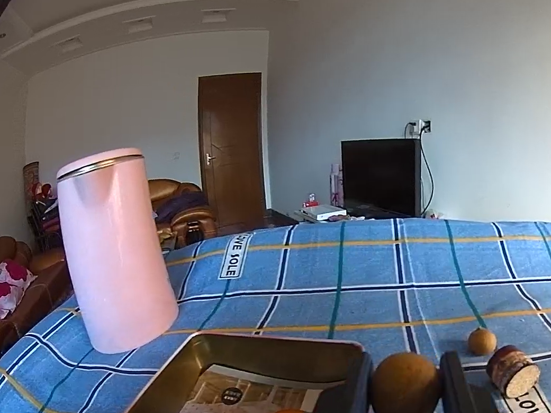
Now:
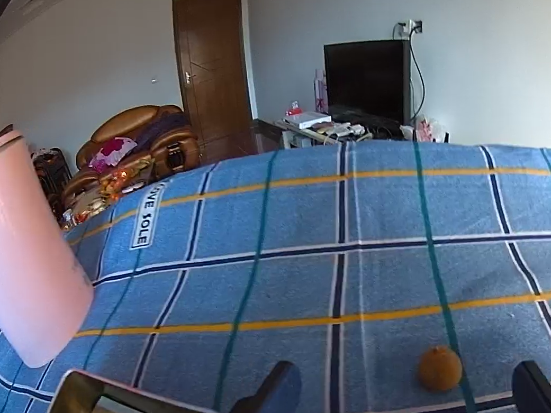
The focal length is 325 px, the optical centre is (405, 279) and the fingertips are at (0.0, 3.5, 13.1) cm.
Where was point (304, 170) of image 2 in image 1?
[368, 235]
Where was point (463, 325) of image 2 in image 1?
[491, 325]
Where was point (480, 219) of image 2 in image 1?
[495, 270]
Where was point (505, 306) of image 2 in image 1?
[517, 316]
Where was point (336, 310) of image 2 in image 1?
[405, 319]
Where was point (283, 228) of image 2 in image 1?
[356, 273]
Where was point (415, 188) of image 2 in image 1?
[449, 250]
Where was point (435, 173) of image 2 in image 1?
[462, 240]
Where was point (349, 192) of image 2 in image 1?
[403, 252]
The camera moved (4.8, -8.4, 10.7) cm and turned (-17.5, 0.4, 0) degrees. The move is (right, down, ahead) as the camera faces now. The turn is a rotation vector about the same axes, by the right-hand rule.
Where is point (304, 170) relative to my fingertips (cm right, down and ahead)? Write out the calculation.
In image 1: (368, 235)
Lens distortion: too large to triangulate
Depth: about 30.2 cm
Right of the camera: about -10.2 cm
Down from the camera: about -11.1 cm
From the fingertips = (right, down, depth) - fingertips = (-10.2, -11.1, 30.2) - (0.0, 3.5, 13.1) = (-10.2, -14.6, 17.1) cm
Between the fingers? no
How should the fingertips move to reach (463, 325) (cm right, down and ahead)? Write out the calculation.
In image 1: (491, 325)
Lens distortion: small
Without the rotation = (491, 325) rotated by (17.5, -0.4, 0) degrees = (489, 225)
Shift in y = 225 - 325 = -100 px
Pixels from centre = 225 - 279 = -54 px
Depth = (focal length * move down - pixels from centre * move ahead) / shift = (325 * (-8.4) - (-54) * 10.7) / (-100) = (-2730 - (-577.8)) / (-100) = -2152.2 / (-100) = 21.5 cm
Right of the camera = (x - centre x) * depth / focal length = (463 - 405) * 21.5 / 325 = 3.8 cm
Down from the camera = (y - centre y) * depth / focal length = (325 - 279) * 21.5 / 325 = 3.0 cm
From the fingertips = (right, down, depth) - fingertips = (3.8, 3.0, 21.5) - (0.0, 3.5, 13.1) = (3.8, -0.5, 8.4) cm
Between the fingers? no
